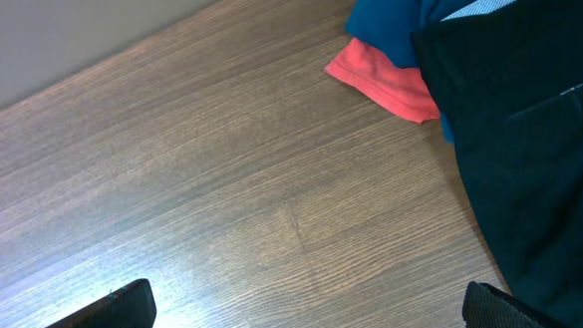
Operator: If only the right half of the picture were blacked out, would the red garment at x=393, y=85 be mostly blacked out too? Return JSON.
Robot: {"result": "yes"}
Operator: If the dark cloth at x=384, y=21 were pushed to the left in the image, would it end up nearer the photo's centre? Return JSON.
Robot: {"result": "yes"}
